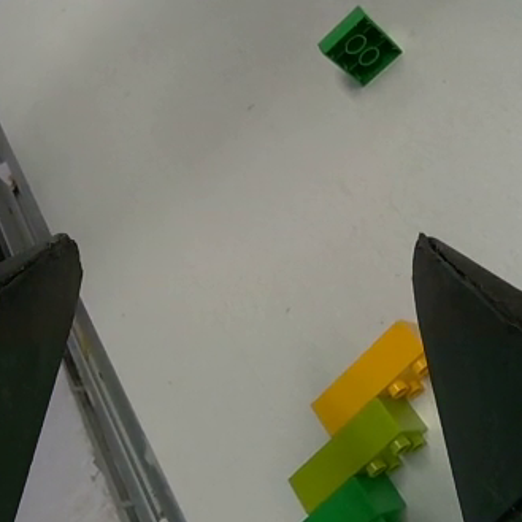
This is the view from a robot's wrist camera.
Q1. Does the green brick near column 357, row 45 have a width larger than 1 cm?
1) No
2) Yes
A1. 2

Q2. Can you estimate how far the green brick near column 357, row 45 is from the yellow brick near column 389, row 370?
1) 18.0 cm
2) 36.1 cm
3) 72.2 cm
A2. 1

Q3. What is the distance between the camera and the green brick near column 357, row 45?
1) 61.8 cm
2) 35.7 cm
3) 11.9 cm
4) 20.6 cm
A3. 2

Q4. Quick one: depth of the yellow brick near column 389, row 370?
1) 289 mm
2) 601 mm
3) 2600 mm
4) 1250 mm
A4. 1

